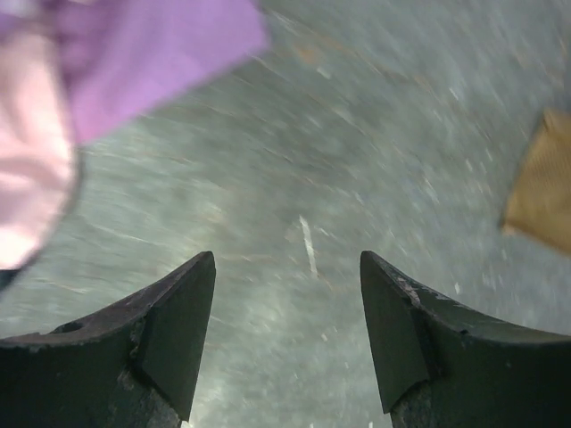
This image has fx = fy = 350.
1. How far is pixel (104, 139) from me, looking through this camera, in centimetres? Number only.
23.6
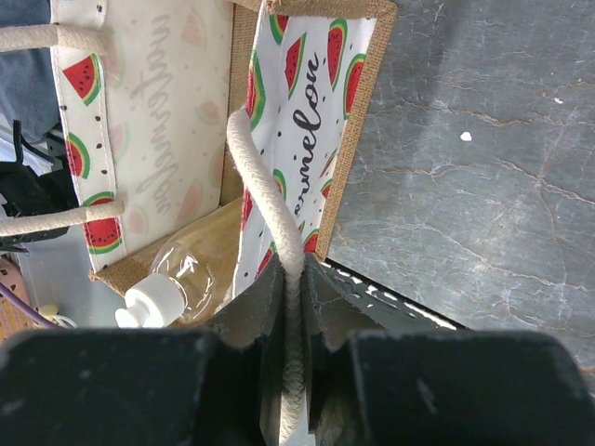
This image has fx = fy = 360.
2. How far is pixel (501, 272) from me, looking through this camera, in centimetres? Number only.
28.0
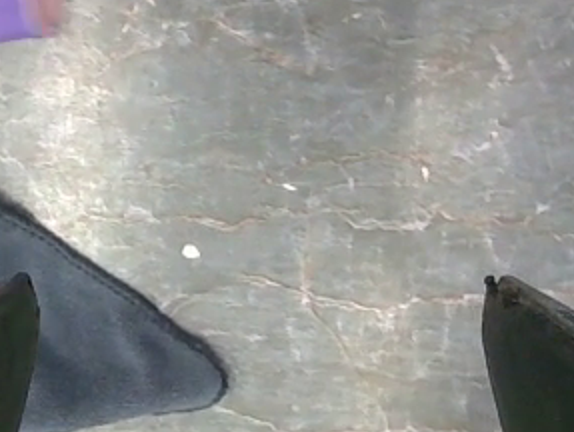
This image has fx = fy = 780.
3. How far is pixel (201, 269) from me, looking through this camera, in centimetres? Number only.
36.1
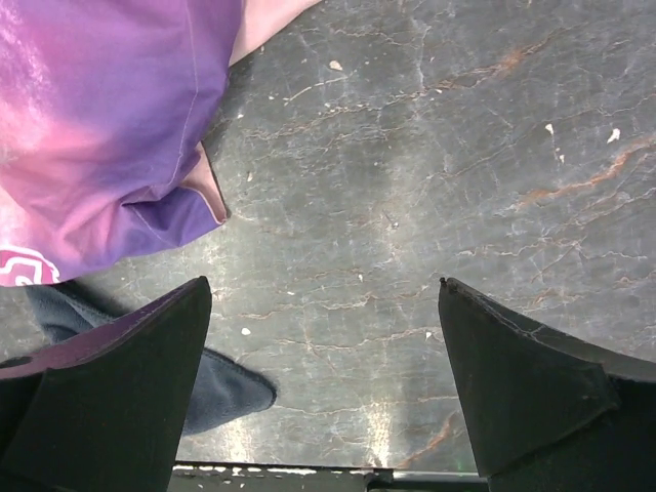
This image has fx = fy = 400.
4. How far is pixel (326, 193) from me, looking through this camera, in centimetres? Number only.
30.8
